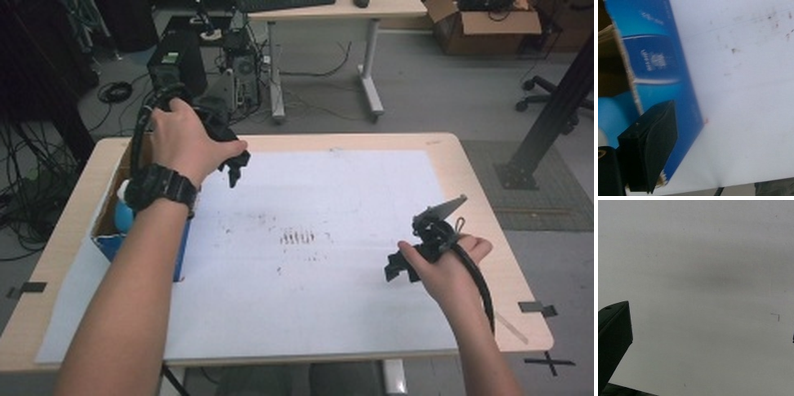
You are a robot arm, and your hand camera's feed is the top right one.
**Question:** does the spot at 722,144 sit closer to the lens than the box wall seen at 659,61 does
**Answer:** no

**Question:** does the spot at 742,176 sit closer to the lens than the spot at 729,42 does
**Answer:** no

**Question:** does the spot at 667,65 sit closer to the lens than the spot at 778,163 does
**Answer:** yes

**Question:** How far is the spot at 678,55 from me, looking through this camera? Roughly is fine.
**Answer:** I'd say 28 cm.

